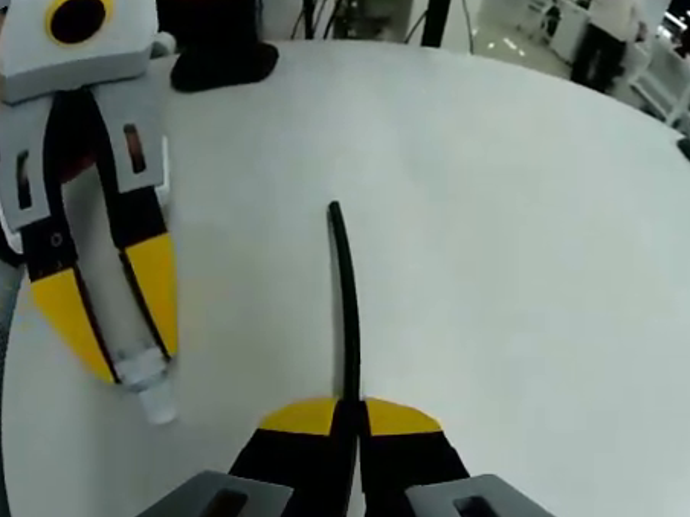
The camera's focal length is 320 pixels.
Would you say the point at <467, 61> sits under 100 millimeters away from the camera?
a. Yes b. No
b.

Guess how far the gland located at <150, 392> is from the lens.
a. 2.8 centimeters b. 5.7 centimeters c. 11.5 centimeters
c.

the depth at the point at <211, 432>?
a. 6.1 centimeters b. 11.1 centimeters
b.

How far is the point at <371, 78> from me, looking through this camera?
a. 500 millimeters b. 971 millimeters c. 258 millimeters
c.

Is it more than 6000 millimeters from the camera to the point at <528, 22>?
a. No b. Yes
a.

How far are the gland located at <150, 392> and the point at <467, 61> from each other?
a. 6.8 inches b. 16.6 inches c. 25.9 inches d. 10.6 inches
b.

